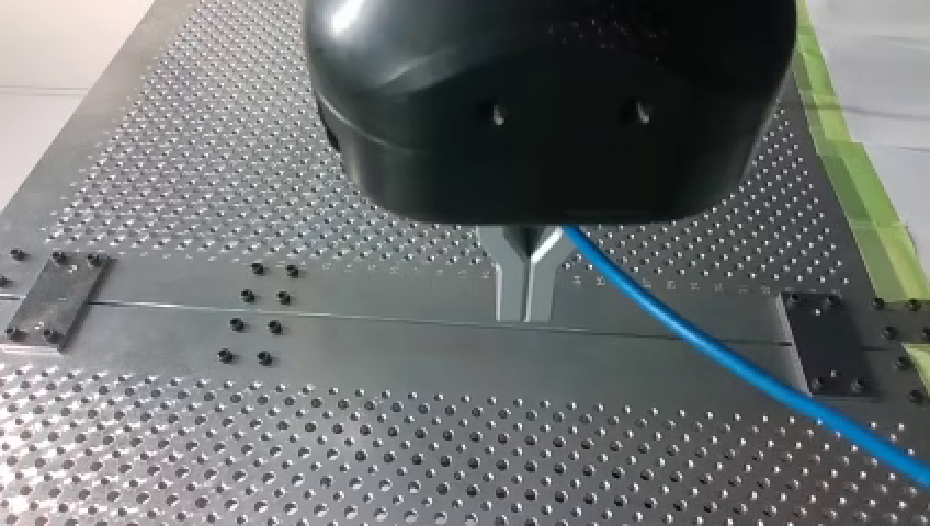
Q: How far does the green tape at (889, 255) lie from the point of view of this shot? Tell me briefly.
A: The green tape at (889, 255) sits 0.597 meters from the camera.
